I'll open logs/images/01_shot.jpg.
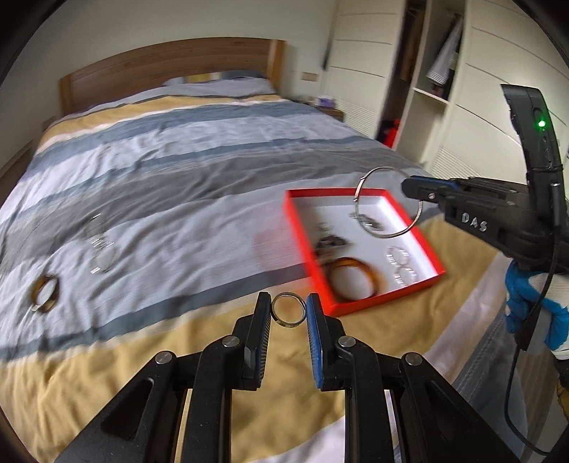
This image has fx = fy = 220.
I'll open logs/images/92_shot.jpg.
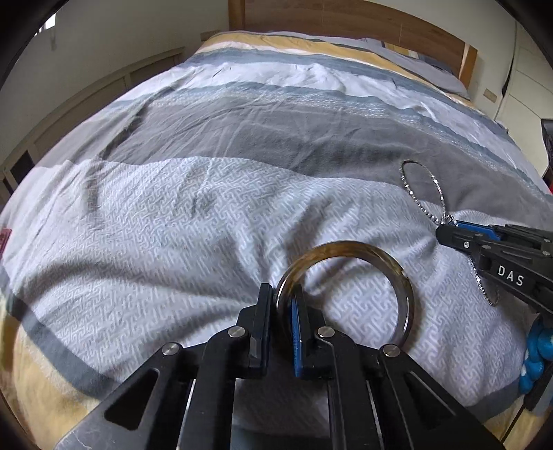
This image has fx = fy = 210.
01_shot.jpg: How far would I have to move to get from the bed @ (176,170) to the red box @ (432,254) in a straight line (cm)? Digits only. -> 54.4
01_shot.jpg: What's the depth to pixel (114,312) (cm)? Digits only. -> 19.7
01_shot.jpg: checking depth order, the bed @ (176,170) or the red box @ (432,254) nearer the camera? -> red box
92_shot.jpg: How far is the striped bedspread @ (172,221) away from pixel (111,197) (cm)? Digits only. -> 8.3
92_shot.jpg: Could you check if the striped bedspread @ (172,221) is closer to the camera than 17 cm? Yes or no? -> yes
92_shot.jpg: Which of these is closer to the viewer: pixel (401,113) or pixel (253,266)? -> pixel (253,266)
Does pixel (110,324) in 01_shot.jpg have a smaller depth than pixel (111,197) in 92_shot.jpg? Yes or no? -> no
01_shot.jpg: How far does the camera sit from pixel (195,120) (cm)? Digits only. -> 78.8
